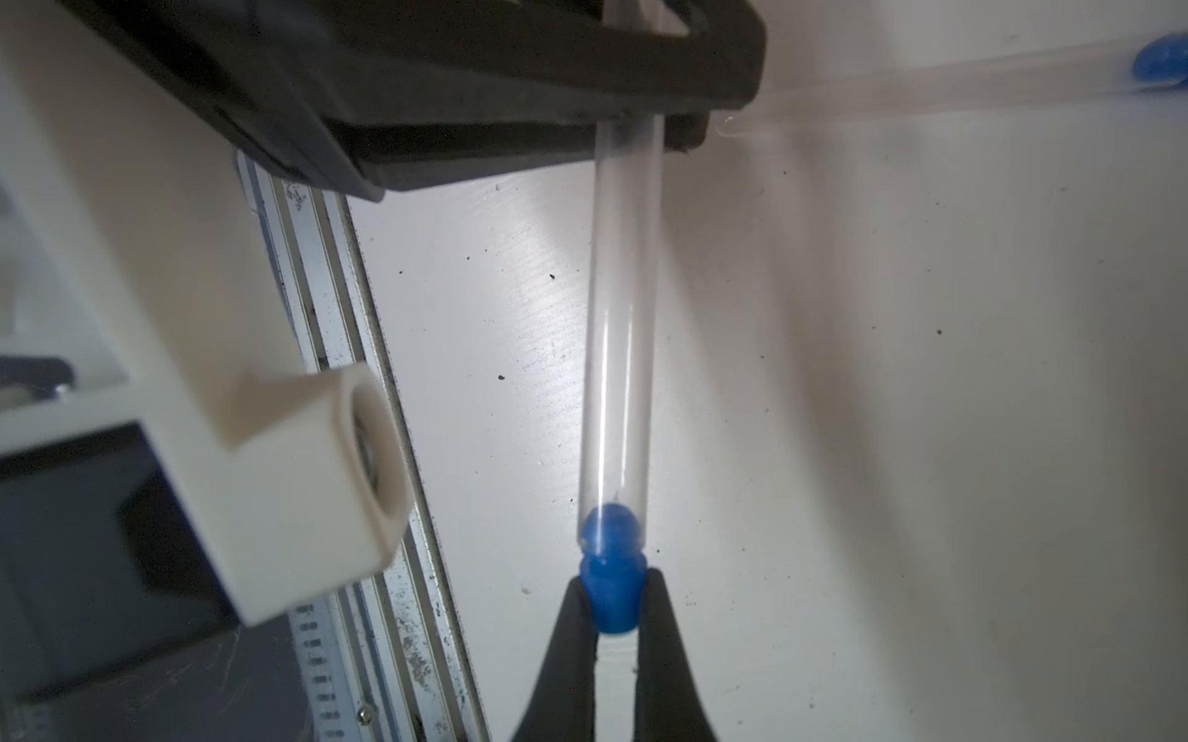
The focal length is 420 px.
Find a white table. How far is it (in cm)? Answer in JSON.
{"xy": [899, 417], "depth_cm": 17.3}
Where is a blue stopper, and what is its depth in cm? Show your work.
Location: (609, 577)
Edge pixels: (580, 568), (646, 568)
Size in the image = 646 - 580 = 66 px
Physical size: about 1.4 cm
Depth = focal length * physical size / size in the image = 420 * 1.4 / 66 = 8.9 cm
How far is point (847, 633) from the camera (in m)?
0.18
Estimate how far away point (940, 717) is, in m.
0.17
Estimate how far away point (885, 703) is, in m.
0.18
